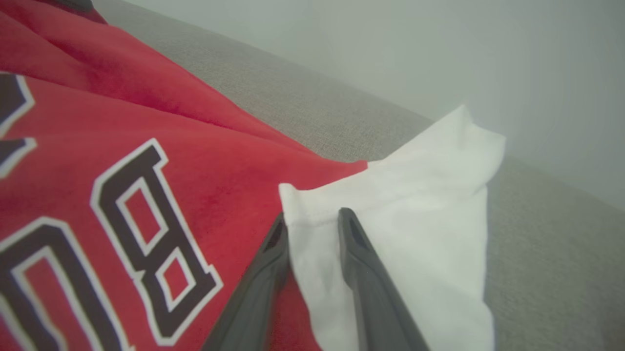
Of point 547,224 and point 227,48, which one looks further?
point 227,48

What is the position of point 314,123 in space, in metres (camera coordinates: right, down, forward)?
(0.002, -0.058, 0.198)

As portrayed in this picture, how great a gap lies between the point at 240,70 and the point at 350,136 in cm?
13.6

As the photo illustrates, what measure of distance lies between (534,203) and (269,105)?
22.5cm

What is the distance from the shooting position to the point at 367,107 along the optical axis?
23.3 centimetres

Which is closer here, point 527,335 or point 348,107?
point 527,335

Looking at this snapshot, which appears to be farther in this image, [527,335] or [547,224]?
[547,224]

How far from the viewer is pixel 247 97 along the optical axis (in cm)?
20.7

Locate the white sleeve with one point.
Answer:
(405,195)

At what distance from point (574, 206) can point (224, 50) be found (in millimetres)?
369

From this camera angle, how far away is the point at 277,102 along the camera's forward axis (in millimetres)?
210

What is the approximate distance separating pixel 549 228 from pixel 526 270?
5.4 centimetres

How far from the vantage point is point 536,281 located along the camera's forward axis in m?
0.13

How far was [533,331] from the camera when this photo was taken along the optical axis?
0.12 metres

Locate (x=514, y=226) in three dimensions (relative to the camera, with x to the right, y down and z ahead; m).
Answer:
(0.137, 0.022, 0.159)

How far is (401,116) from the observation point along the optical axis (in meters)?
0.23

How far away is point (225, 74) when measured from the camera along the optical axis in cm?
23.1

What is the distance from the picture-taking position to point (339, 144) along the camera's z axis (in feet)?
0.60
